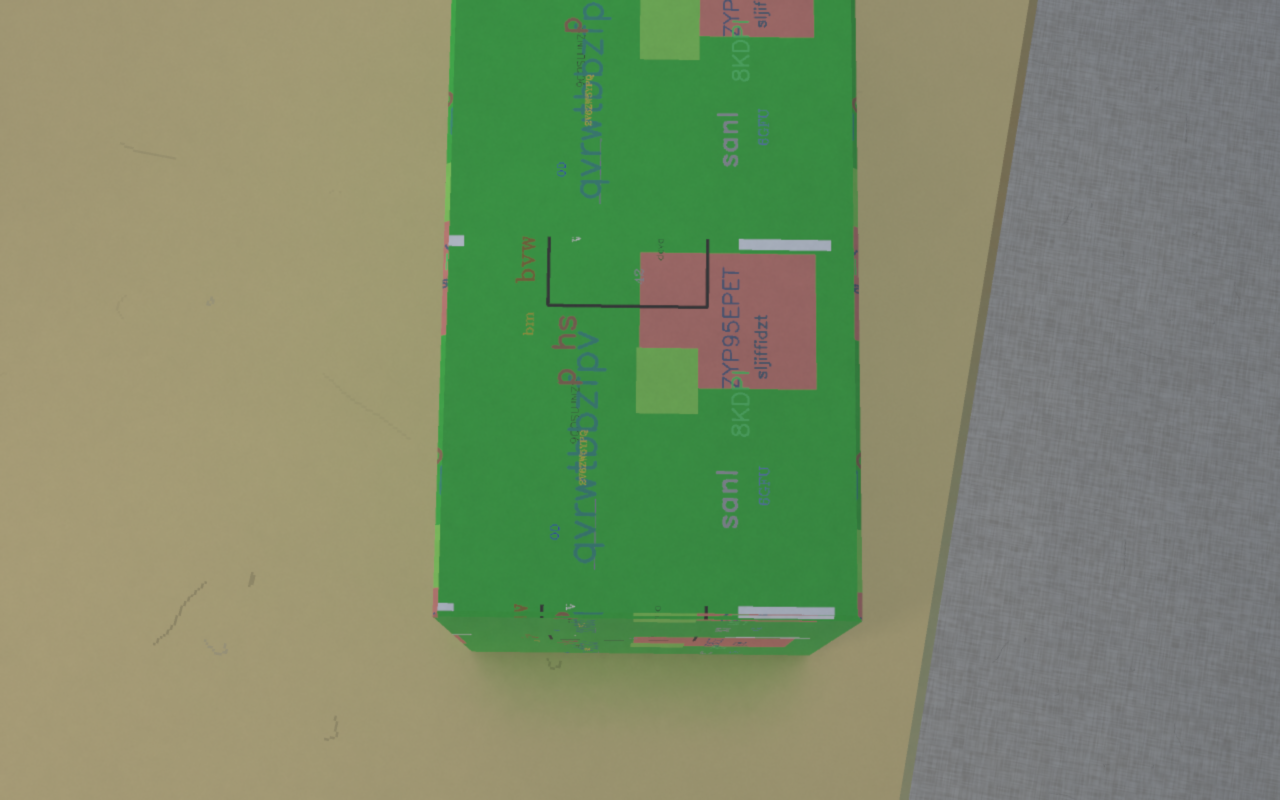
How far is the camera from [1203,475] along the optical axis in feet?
3.906

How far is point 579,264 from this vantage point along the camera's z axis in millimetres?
290

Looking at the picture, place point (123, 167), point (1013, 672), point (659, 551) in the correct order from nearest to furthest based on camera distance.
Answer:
point (659, 551), point (123, 167), point (1013, 672)

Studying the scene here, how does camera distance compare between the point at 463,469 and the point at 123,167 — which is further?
the point at 123,167

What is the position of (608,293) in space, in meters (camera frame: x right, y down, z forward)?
(-0.005, -0.016, 0.289)

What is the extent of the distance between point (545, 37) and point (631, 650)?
0.114 meters

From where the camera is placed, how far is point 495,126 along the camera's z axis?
0.294 metres

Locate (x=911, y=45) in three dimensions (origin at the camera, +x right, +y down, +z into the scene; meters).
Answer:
(0.053, -0.070, 0.382)

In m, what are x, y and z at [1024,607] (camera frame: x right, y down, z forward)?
(0.232, 0.125, 1.174)

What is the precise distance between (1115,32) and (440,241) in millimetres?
959

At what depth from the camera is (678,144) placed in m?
0.293

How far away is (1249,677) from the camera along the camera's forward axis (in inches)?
45.95

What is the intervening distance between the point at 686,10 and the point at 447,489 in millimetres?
82

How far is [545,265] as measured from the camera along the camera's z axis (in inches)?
11.40

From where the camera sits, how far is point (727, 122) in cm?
29.4

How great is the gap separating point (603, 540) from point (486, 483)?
0.019m

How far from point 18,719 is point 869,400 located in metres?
0.168

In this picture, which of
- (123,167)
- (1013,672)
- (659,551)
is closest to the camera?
(659,551)

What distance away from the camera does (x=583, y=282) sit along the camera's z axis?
0.949 feet

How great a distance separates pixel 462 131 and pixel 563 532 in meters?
0.063

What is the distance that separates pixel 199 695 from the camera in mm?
356

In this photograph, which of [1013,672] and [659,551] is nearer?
[659,551]
